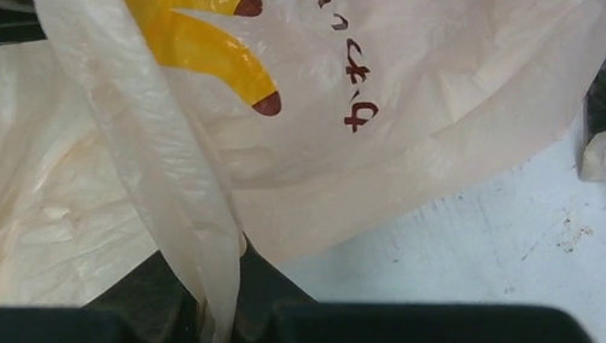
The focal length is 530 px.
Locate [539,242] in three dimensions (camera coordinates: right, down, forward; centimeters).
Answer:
(10.9, 3.3, 26.7)

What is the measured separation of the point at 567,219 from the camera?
0.871ft

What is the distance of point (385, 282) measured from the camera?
10.83 inches

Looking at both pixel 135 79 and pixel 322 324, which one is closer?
pixel 322 324

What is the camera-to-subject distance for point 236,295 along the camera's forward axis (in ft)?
0.284

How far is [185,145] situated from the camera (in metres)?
0.092

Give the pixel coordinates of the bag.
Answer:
[216, 278]

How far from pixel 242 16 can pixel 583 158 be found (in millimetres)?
170

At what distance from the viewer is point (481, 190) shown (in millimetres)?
267

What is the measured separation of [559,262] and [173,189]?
0.229 m

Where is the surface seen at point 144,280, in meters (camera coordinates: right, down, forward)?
(-0.028, 0.019, 0.089)

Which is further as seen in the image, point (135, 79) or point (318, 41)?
point (318, 41)

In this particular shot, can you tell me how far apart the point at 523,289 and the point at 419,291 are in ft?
0.154

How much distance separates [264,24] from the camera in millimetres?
183

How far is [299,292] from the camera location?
9.0cm

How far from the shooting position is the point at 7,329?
30 millimetres

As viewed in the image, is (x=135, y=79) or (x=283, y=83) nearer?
(x=135, y=79)
